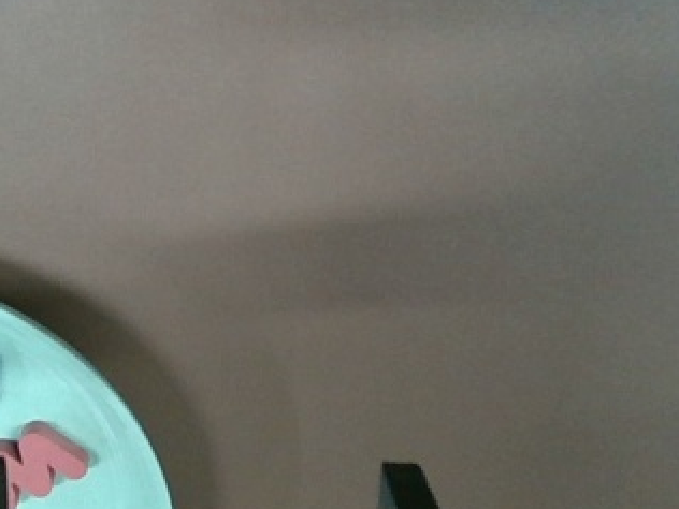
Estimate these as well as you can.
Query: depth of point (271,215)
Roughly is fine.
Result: Roughly 11 in.
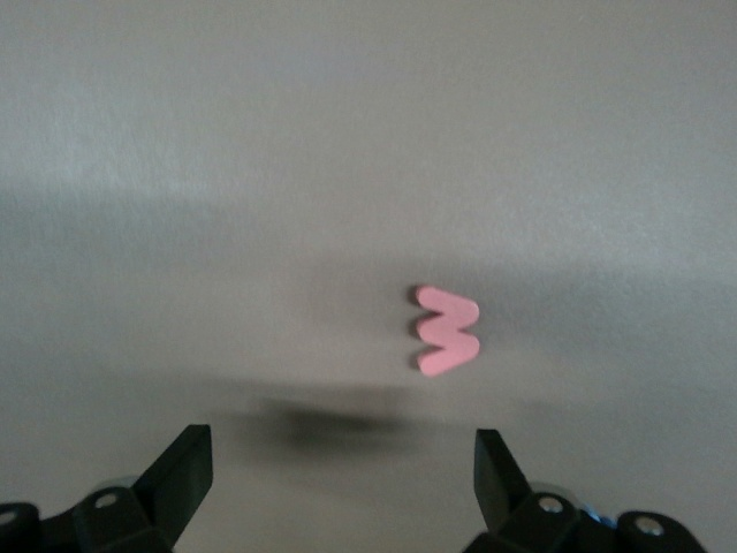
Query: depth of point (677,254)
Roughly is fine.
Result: Roughly 8 in.
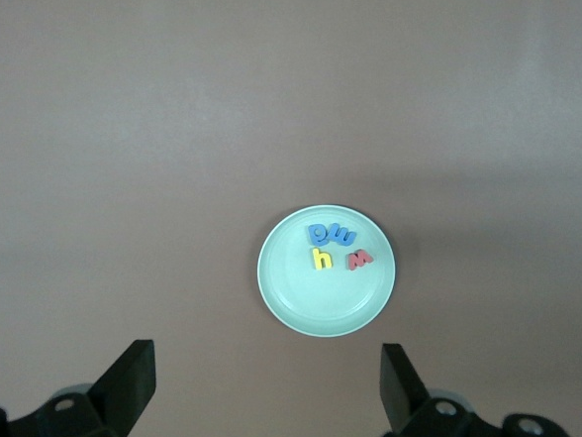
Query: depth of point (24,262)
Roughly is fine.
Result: Roughly 23 in.
